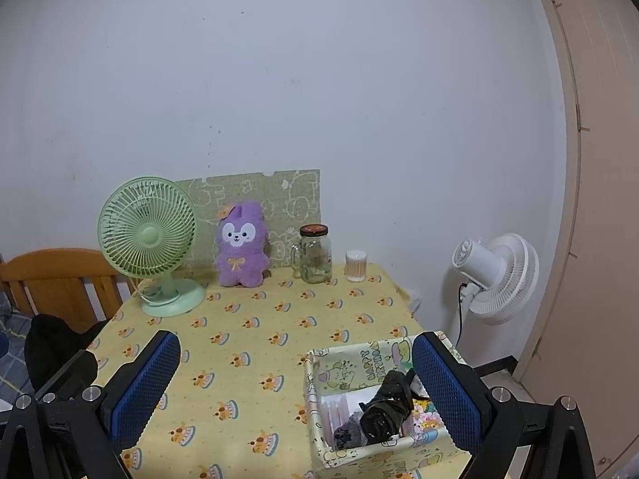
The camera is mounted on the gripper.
Q1. If a visual-servo error is the white floor fan near (501, 270)'s pixel position minus the purple plush toy's, does the x part of that error point right or left?
A) right
B) left
A1. A) right

Q2. In Hebrew reading order, which of the purple plush toy or the green desk fan near (146, 225) would be read first?
A) the purple plush toy
B) the green desk fan
A2. A) the purple plush toy

Q3. To approach the white floor fan near (501, 270) from the side away from the green desk fan near (146, 225), do I come in from the left or right, in the camera view?
A) right
B) left
A3. A) right

